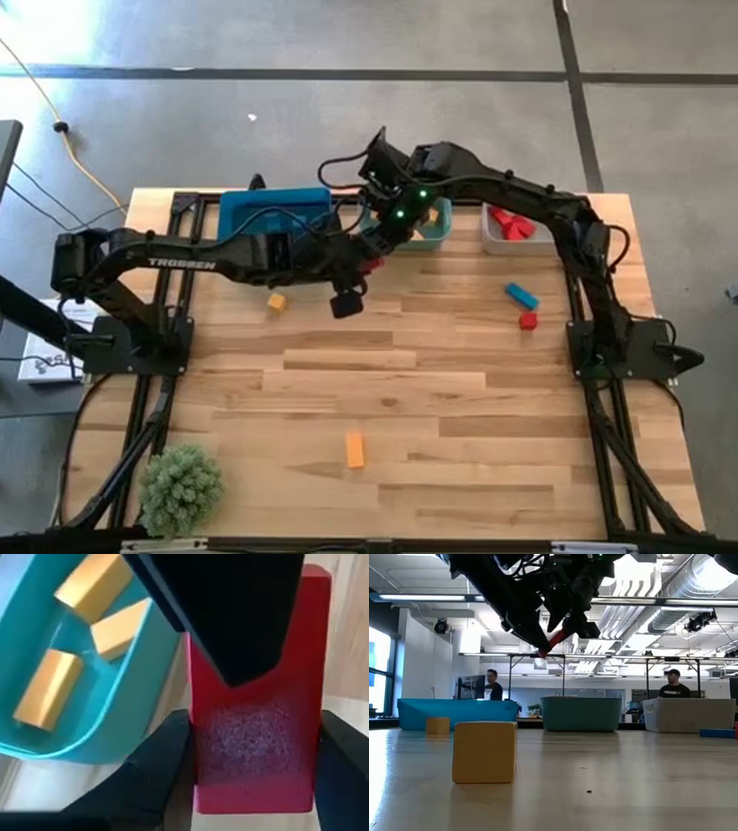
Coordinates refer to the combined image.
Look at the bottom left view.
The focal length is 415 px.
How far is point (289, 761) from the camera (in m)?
0.092
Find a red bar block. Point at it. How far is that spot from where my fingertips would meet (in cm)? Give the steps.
Where the fingertips would meet: pixel (253, 733), depth ≈ 11.0 cm
Red bar block: pixel (253, 724), depth ≈ 9.0 cm
Ahead = object depth - fingertip depth = 9.0 - 11.0 = -2.0 cm
Right of the fingertips ≈ -0.2 cm
Down from the fingertips ≈ -0.5 cm
Straight-line distance = √(ahead² + right² + down²) = √((-2.0)² + (-0.2)² + (-0.5)²) = 2.1 cm
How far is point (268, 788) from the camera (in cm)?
9.5
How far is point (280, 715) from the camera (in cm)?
8.9
